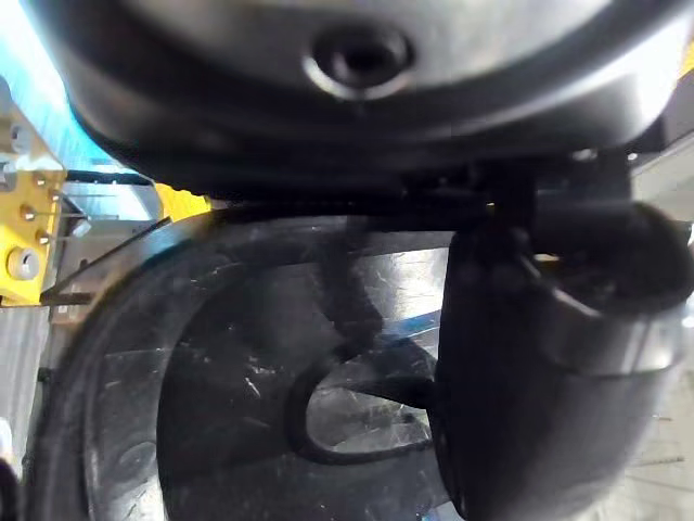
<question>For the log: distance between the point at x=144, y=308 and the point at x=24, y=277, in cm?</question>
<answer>116.5 centimetres</answer>
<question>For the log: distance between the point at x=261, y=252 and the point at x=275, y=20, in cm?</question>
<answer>4.6 centimetres</answer>
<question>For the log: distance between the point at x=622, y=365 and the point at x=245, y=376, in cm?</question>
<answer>9.0 centimetres</answer>
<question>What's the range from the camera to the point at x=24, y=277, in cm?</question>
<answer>86.0 centimetres</answer>
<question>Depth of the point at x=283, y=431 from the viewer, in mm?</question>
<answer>105 millimetres</answer>
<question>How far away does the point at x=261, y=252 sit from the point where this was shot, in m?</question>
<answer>0.076 metres</answer>
